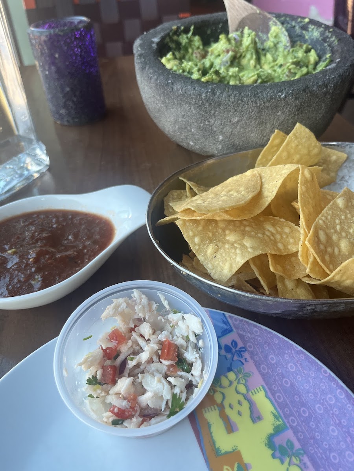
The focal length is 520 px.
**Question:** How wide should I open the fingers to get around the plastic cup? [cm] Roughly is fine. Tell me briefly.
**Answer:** Best guess: 8 cm.

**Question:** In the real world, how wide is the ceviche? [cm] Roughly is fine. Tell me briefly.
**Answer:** roughly 6 cm

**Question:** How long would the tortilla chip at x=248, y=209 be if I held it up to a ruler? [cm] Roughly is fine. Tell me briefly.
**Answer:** It's 8 cm long.

